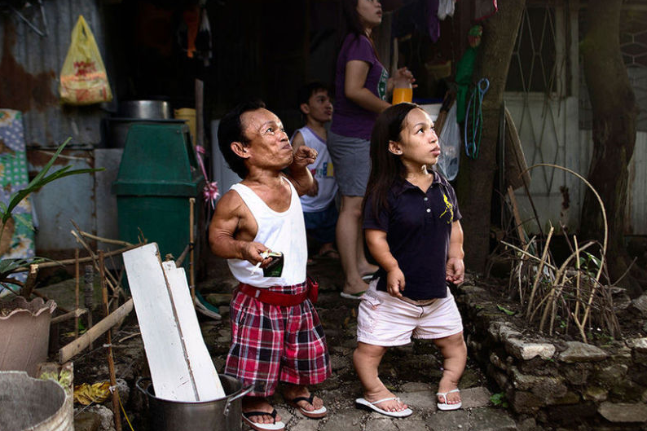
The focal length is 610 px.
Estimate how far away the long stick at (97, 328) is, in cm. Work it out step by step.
Edge pixels: (58, 359), (133, 305)
Actual span ≈ 34.9 cm
Apparent span = √((133 - 58)² + (359 - 305)²) = 92 px
Depth = focal length × actual span / apparent span = 610 × 34.9 / 92 = 231.4 cm
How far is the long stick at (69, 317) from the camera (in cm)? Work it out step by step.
Edge pixels: (51, 320), (87, 310)
Actual span ≈ 16.1 cm
Apparent span = √((87 - 51)² + (320 - 310)²) = 37 px
Depth = focal length × actual span / apparent span = 610 × 16.1 / 37 = 265.4 cm
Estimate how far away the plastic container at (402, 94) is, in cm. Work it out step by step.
Edge pixels: (402, 82), (402, 103)
Actual span ≈ 15.7 cm
Apparent span = 103 - 82 = 21 px
Depth = focal length × actual span / apparent span = 610 × 15.7 / 21 = 456.0 cm
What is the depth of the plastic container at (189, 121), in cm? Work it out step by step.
Edge pixels: (193, 108), (194, 144)
Actual span ≈ 35.8 cm
Apparent span = √((194 - 193)² + (144 - 108)²) = 36 px
Depth = focal length × actual span / apparent span = 610 × 35.8 / 36 = 606.6 cm
